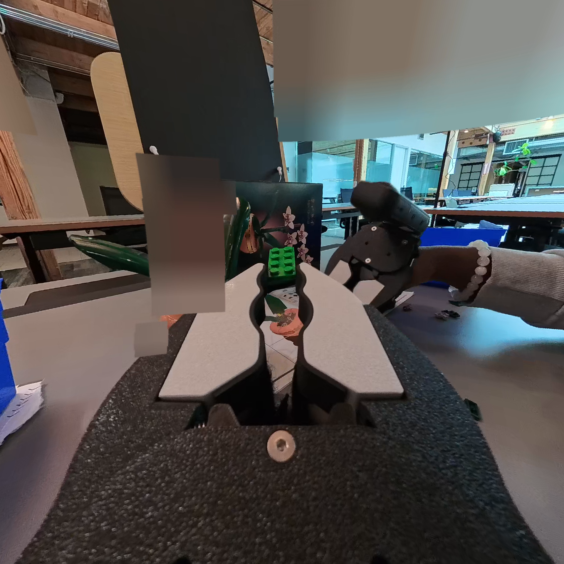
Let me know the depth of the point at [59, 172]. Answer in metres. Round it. 4.03 m
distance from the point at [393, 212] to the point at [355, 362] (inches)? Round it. 7 in
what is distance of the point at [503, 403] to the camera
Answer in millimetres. 193 mm
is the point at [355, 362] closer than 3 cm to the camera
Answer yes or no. no
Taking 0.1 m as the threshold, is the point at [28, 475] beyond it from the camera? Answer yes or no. yes
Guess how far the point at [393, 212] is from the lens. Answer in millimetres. 212 mm
